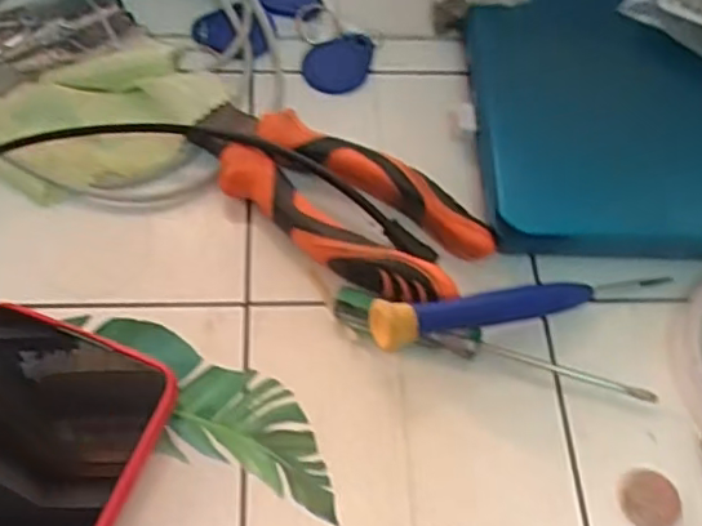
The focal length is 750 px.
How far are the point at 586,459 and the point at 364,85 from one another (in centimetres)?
18.4

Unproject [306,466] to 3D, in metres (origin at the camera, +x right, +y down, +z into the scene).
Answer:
(-0.015, 0.069, 0.253)

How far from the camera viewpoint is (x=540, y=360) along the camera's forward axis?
279 millimetres

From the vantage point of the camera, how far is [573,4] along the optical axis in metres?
0.329

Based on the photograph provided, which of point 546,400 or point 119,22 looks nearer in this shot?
point 546,400

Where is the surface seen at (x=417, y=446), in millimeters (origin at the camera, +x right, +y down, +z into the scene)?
(23, 63, 259)

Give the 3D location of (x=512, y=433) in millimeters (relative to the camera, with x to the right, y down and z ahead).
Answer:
(56, 60, 264)

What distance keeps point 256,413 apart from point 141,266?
7.3 centimetres

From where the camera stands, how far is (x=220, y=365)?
26.7 cm

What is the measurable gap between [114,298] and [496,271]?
0.145 meters

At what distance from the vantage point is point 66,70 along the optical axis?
31.6 cm

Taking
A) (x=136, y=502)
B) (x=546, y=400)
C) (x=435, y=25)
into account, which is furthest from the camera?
(x=435, y=25)

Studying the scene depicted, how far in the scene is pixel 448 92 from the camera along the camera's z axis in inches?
13.29

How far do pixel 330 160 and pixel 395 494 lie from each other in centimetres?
12.9

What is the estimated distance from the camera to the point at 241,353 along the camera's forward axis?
0.887 ft

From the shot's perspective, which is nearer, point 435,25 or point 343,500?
point 343,500

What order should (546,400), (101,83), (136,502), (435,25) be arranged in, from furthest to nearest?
(435,25), (101,83), (546,400), (136,502)

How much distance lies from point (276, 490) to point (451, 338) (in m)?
0.081

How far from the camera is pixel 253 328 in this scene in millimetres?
276

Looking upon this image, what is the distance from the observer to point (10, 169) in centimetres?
29.4

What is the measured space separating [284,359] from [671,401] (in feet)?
0.455

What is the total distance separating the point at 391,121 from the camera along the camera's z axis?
0.332m
